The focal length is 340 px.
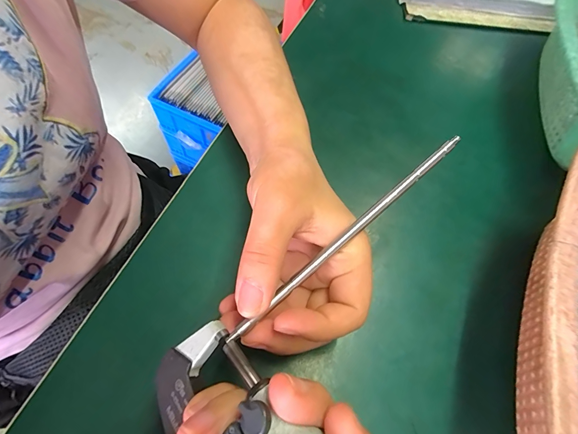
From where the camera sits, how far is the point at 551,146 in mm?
276

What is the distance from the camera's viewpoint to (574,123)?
246mm

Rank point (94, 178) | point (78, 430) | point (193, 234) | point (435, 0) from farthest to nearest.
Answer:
point (435, 0)
point (94, 178)
point (193, 234)
point (78, 430)

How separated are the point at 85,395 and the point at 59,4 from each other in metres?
0.23

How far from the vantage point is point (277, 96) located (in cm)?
22.0

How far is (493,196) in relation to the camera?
26.5cm

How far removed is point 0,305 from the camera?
0.24m

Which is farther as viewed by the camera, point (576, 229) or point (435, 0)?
point (435, 0)

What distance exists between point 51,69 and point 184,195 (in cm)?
10.9

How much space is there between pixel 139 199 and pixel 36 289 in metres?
0.13

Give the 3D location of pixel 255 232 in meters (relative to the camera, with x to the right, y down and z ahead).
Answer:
(-0.015, 0.007, 0.154)

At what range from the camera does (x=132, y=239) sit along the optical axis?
1.109ft

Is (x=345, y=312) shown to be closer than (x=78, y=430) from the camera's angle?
Yes

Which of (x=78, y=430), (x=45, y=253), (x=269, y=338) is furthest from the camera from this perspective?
(x=45, y=253)

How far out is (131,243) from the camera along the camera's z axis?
0.34m

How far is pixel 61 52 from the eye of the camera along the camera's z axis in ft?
0.68

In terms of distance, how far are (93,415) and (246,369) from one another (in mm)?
109

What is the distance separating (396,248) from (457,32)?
0.914 feet

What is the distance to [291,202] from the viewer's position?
15.9 centimetres

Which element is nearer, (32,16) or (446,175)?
(32,16)

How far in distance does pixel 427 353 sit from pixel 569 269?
9.0 cm

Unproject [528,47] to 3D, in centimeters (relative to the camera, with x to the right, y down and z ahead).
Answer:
(25.6, -18.1, 35.9)

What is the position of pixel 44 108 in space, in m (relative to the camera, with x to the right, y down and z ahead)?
(-0.149, -0.066, 0.204)
